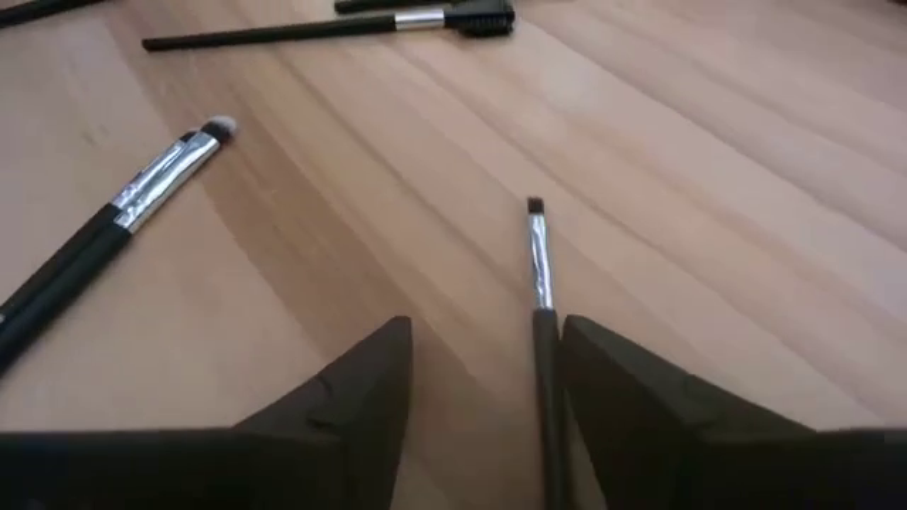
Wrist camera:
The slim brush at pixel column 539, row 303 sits 0.6 inches from the gripper's fingertips.
